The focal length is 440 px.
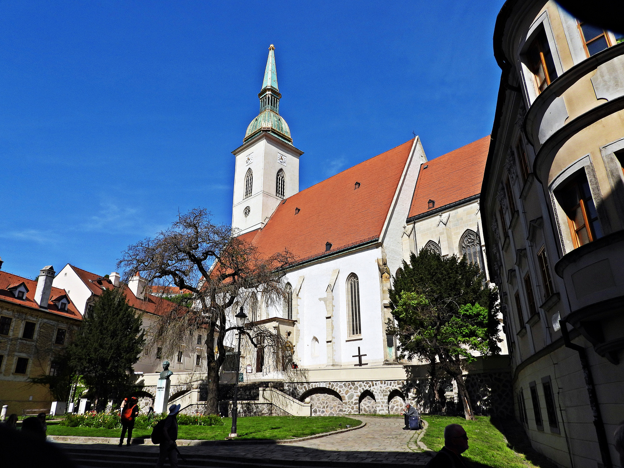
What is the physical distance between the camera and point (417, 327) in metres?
21.2

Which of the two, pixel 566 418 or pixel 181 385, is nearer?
pixel 566 418

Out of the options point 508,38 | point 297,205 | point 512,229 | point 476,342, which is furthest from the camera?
point 297,205

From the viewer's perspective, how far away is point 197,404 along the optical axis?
2297 cm

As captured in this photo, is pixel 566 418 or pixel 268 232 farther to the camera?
pixel 268 232

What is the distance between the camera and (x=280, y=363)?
22203mm

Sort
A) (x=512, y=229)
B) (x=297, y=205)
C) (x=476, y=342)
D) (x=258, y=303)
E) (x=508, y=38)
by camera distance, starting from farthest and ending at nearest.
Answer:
(x=297, y=205) > (x=258, y=303) > (x=476, y=342) > (x=512, y=229) > (x=508, y=38)

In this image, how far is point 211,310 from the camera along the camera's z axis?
20109 millimetres

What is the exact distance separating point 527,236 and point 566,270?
373cm

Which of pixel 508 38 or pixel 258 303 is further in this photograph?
pixel 258 303

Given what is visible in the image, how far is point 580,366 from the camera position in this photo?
6.88 m

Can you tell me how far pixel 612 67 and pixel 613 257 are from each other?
288 centimetres

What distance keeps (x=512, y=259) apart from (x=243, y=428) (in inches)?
425

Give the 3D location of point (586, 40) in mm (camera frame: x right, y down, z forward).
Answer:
(4427, -3132, 7109)

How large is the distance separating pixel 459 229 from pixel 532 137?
2074 centimetres

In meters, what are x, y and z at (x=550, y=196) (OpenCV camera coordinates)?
(4.08, -0.63, 7.54)

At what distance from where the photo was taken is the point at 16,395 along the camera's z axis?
28062 mm

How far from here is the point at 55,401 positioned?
1165 inches

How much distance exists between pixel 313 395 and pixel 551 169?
22230 mm

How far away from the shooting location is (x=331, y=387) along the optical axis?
25.7 metres

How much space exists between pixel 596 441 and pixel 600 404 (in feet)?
1.97

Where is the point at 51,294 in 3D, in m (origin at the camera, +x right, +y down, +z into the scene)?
(-20.51, 4.76, 34.62)

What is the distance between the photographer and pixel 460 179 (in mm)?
30297
